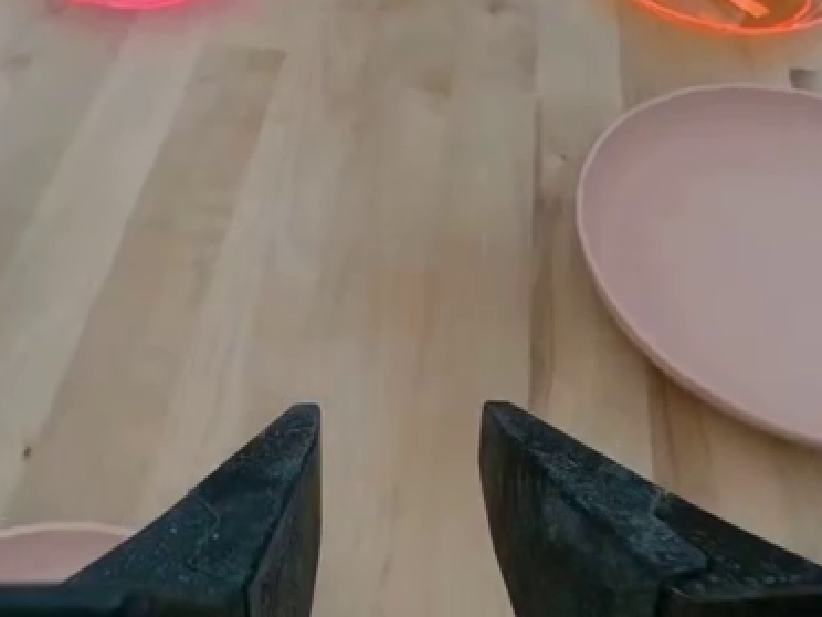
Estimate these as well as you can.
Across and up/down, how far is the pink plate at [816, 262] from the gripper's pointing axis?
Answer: Right by 20cm and down by 3cm.
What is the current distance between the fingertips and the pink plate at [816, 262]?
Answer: 29cm.
